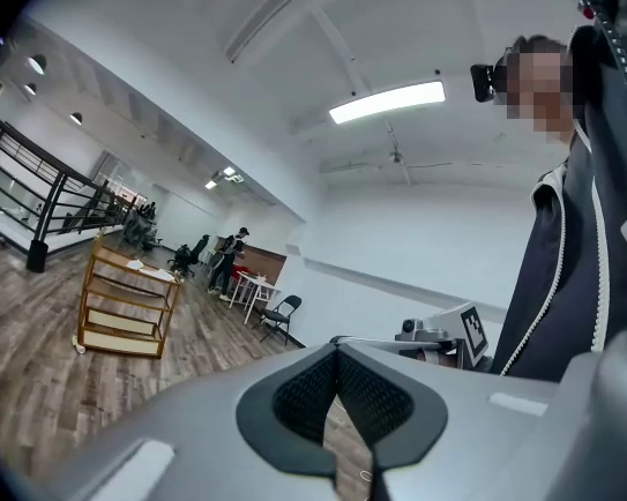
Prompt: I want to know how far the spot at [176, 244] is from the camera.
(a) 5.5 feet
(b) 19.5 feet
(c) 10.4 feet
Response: b

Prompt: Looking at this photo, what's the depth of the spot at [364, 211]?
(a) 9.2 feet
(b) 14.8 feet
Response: a

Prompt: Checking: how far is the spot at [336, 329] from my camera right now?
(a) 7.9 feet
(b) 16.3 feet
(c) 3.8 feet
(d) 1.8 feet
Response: a

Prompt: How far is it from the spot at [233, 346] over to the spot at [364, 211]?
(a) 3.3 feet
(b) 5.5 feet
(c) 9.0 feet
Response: c

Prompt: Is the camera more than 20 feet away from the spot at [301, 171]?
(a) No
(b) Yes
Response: a

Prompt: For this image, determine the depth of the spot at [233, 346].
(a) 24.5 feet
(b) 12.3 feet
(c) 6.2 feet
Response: c

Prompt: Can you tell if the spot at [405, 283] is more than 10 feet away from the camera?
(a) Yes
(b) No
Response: b

